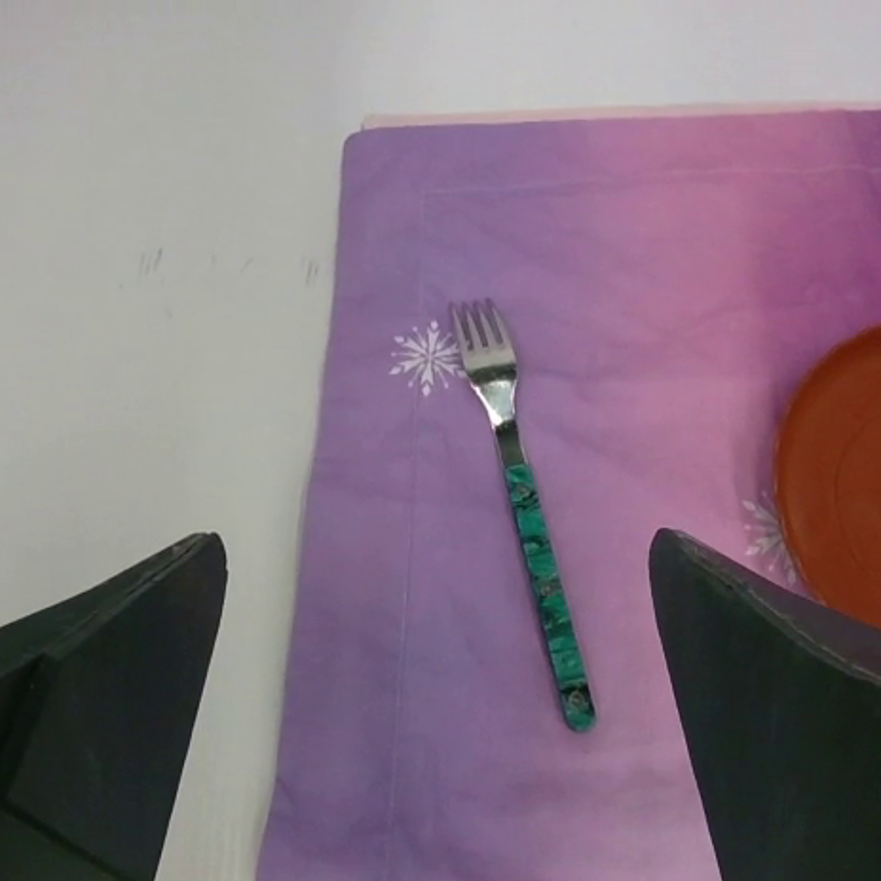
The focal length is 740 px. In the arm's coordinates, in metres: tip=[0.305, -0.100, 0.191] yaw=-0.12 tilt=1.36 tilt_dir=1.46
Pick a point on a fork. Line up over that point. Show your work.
Fork: at (488, 356)
Spot straight below the gripper: (454, 700)
Gap right in the picture ~ 0.018 m
Gap up in the picture ~ 0.160 m
Picture right, in the arm's axes = (cos(yaw), sin(yaw)) = (cos(-0.12), sin(-0.12)) = (0.993, -0.120)
Picture up, in the arm's axes = (-sin(yaw), cos(yaw)) = (0.120, 0.993)
Move = gap right * picture right + gap up * picture up = 0.018 * (0.993, -0.120) + 0.160 * (0.120, 0.993) = (0.037, 0.157) m
New position = tip + move = (0.305, -0.100) + (0.037, 0.157) = (0.342, 0.057) m
Length of the move = sqrt(0.037**2 + 0.157**2) = 0.161 m
Already lined up (within 0.02 m)? 0.161 >= 0.02, so no
